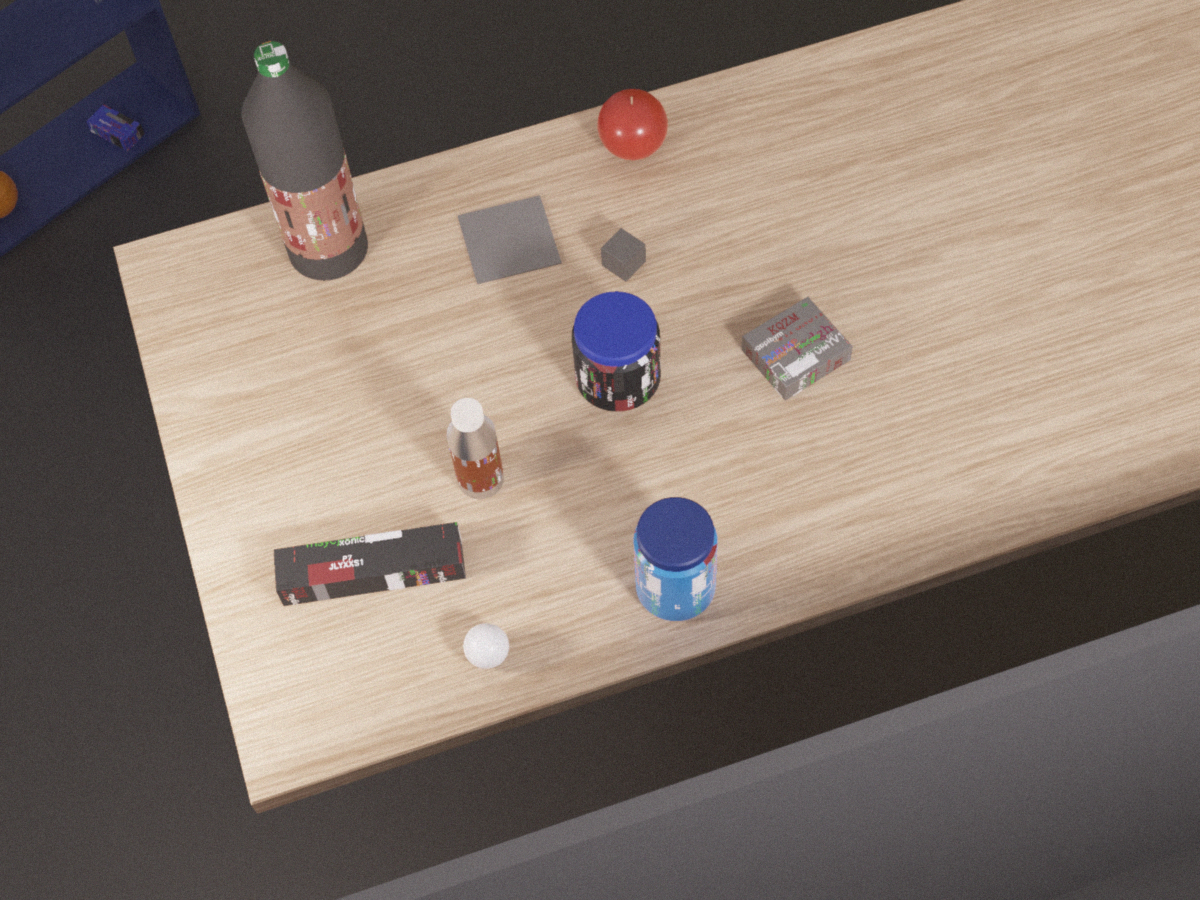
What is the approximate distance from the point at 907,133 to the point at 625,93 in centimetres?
32.1

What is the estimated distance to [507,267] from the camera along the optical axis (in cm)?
189.1

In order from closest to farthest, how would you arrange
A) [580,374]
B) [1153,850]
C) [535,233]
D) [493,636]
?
[493,636] → [580,374] → [535,233] → [1153,850]

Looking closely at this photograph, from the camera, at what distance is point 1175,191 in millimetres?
1908

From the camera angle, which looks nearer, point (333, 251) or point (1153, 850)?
point (333, 251)

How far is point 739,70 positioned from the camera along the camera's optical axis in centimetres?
201.5

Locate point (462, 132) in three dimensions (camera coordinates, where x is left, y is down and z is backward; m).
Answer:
(0.229, -0.528, -2.916)

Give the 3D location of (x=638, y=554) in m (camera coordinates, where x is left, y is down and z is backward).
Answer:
(-0.035, 0.096, -1.605)

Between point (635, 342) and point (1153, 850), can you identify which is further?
point (1153, 850)

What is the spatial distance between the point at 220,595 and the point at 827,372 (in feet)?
2.14

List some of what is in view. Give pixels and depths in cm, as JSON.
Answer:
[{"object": "tile", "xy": [509, 239], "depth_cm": 190.9}, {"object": "cube", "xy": [623, 254], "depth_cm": 185.5}]

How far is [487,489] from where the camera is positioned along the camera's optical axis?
5.721 feet

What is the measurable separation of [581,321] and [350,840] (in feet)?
3.08

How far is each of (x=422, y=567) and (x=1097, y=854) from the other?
3.154 ft

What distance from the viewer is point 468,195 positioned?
6.376 ft

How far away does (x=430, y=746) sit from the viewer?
5.379 feet

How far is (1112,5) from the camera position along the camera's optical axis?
2040mm

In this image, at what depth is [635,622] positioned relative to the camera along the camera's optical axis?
168.7 centimetres
